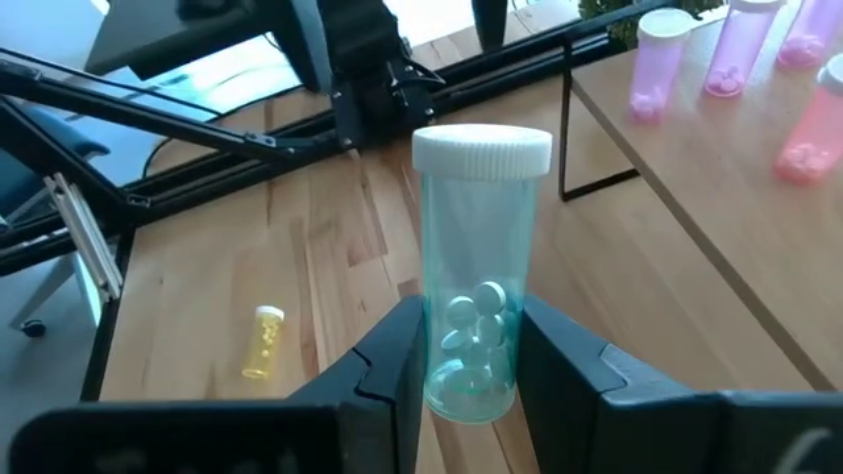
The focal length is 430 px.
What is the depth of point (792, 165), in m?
0.223
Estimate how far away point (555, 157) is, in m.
0.471
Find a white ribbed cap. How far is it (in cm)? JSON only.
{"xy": [476, 152], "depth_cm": 8.0}
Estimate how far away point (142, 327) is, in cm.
45.5
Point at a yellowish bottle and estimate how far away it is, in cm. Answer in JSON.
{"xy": [268, 324], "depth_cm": 40.9}
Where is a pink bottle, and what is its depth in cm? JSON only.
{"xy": [744, 21], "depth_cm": 23.8}
